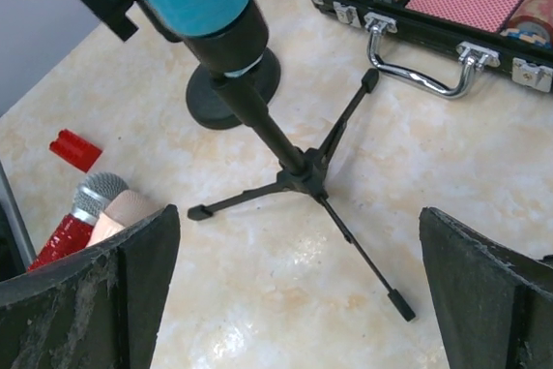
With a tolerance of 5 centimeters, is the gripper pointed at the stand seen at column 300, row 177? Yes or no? no
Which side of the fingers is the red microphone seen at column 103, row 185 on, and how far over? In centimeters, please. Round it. 19 centimeters left
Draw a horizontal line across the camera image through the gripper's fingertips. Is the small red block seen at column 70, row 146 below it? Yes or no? no
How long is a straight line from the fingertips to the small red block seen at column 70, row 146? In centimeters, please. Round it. approximately 43 centimeters
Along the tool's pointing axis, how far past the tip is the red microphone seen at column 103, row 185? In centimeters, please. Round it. approximately 16 centimeters
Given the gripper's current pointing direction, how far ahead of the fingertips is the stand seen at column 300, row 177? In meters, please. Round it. approximately 0.11 meters
